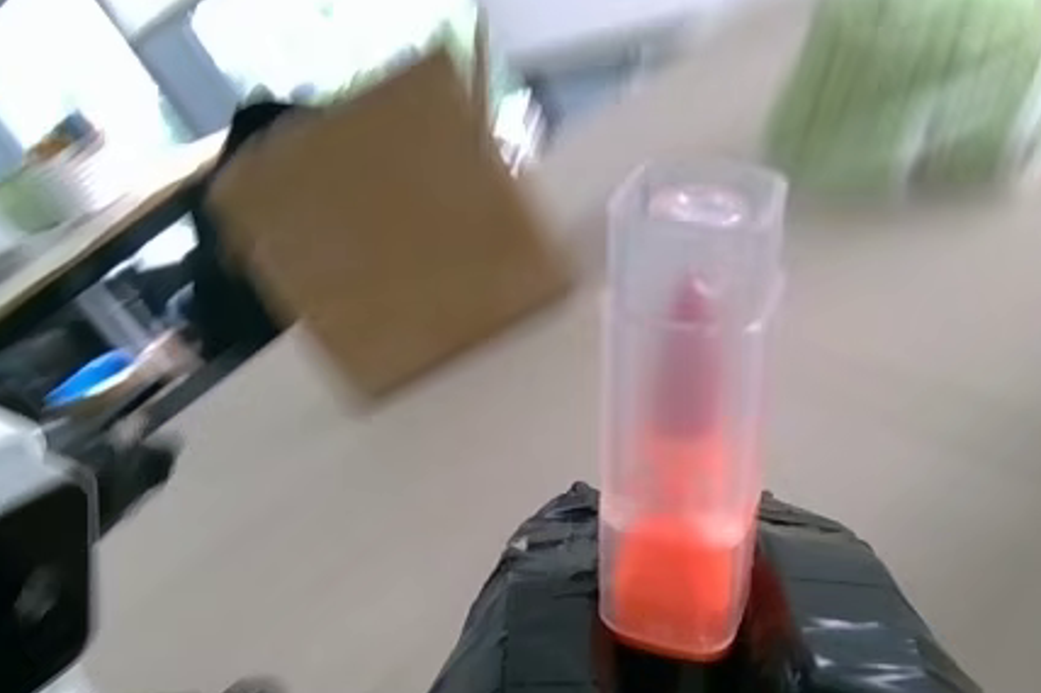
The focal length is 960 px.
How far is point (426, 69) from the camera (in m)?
0.438
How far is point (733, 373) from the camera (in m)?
0.063
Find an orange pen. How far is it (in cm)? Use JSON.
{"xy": [694, 397], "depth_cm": 6.3}
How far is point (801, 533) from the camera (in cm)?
7.6
